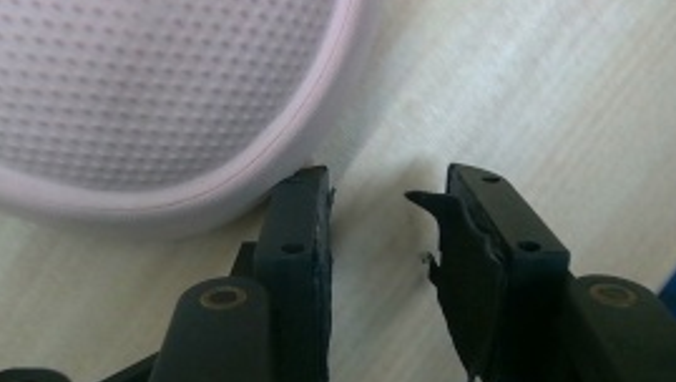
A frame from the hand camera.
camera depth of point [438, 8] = 109 millimeters
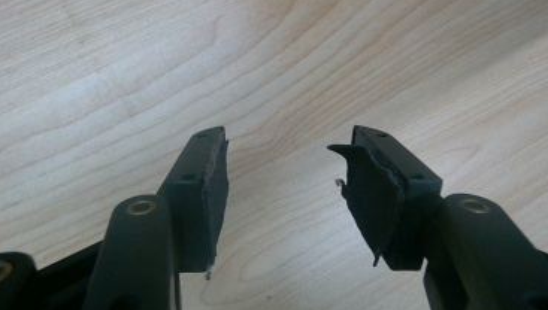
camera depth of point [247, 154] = 171 millimeters
